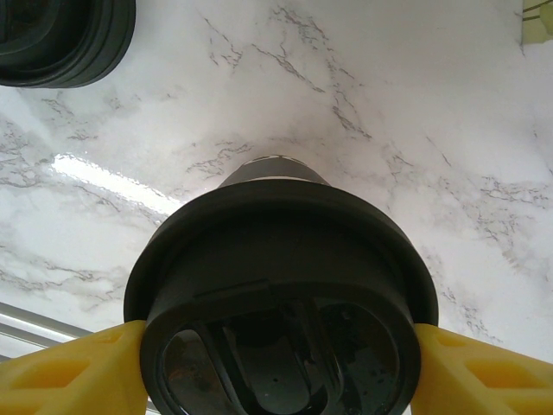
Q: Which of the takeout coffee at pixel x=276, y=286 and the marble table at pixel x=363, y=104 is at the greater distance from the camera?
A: The marble table is the farther one.
